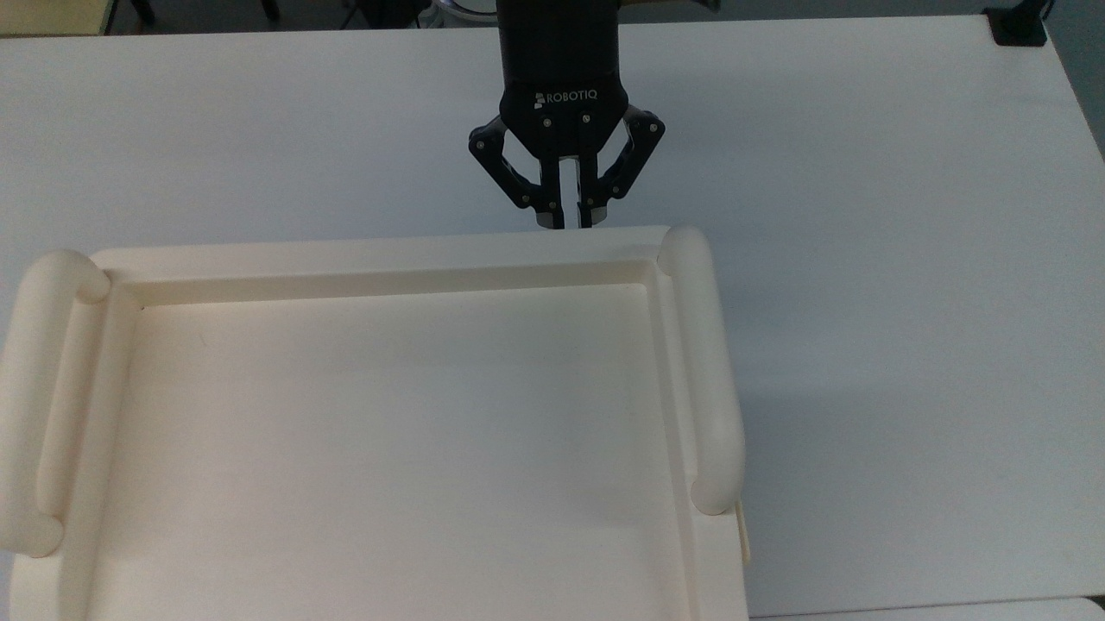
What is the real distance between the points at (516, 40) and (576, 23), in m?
0.038
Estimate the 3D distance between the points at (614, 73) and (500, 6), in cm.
8.2
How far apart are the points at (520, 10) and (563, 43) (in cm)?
3.1
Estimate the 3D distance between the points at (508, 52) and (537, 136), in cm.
5.6
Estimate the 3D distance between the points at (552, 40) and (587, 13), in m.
0.026
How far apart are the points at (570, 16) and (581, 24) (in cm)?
0.8
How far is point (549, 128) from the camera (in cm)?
49.1
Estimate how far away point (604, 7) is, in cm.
45.5
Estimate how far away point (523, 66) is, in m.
0.466
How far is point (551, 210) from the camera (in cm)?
52.2
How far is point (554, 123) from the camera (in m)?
0.490
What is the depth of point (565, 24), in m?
0.449
